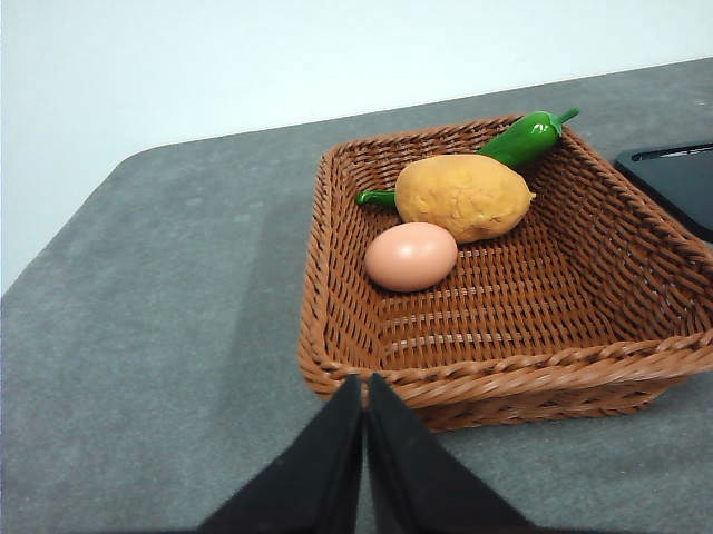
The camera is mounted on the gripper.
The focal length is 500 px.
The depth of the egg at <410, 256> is 31 cm.
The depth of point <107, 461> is 27 cm.
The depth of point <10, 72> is 63 cm.
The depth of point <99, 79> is 64 cm.
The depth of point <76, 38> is 62 cm.
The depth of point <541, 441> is 24 cm.
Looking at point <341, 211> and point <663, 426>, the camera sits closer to point <663, 426>.
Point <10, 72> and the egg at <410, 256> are 61 cm apart.
